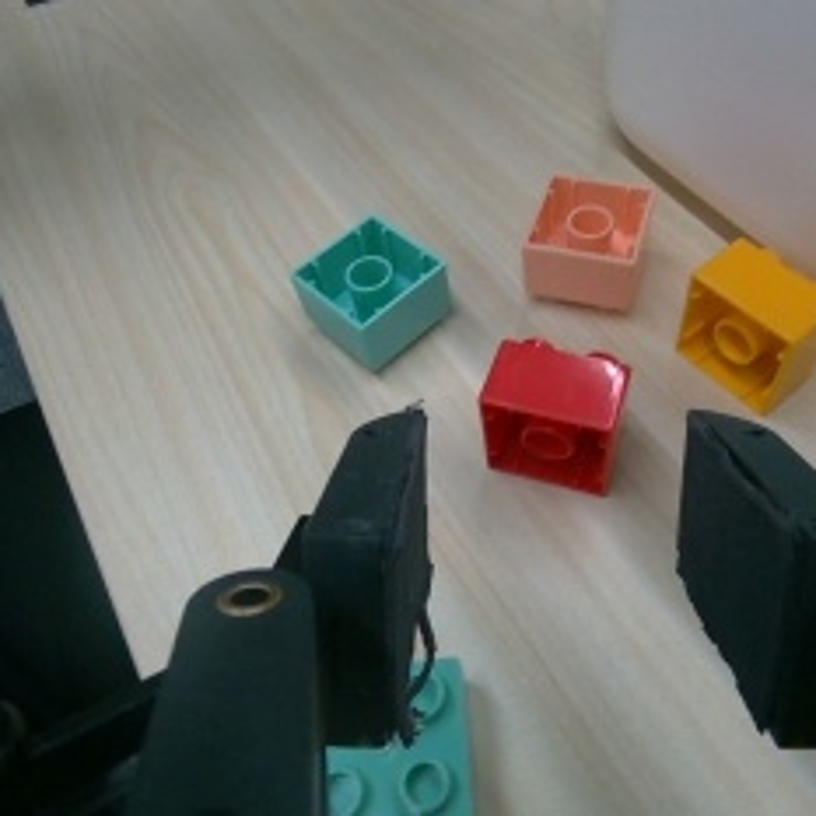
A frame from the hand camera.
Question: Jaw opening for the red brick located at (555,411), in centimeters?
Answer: 3.2 centimeters

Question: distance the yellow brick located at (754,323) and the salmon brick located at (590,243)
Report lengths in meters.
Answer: 0.051 meters

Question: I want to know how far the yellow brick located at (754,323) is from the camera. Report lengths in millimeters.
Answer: 189 millimeters

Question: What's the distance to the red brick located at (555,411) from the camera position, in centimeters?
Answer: 17.0 centimeters

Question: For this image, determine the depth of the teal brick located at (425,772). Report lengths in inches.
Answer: 5.6 inches

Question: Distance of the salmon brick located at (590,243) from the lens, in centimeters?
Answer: 21.2 centimeters

